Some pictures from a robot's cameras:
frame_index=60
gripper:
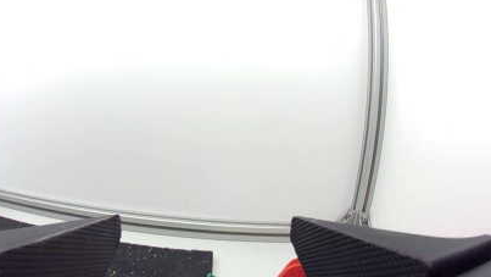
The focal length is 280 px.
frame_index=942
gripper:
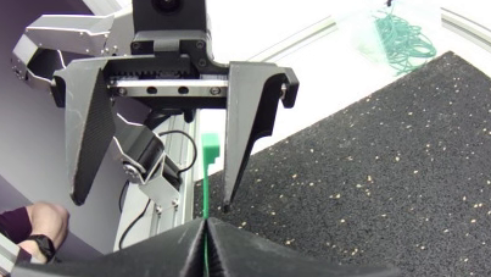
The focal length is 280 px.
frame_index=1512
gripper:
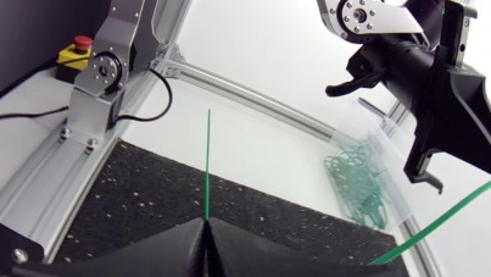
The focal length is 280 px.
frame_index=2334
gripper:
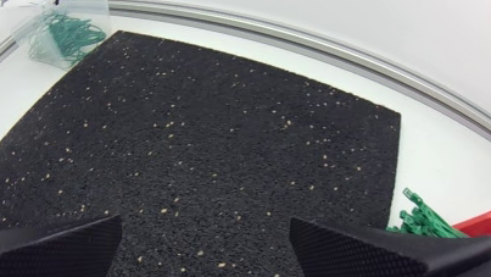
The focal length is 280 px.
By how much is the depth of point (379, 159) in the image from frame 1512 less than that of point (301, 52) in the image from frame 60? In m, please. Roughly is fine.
0.17m
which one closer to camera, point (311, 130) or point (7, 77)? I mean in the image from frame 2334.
point (311, 130)
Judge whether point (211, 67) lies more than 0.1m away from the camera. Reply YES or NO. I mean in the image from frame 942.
YES
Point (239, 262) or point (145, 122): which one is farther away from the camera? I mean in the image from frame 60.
point (145, 122)
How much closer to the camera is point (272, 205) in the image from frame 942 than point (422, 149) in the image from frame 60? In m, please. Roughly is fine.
0.07m
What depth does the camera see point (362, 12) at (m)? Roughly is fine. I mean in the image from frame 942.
0.40m
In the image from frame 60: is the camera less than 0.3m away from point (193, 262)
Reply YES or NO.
NO
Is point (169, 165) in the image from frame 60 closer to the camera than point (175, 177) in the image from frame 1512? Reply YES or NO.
NO
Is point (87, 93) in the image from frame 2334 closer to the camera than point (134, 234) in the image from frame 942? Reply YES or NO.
YES
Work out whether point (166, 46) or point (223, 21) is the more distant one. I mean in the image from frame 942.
point (223, 21)
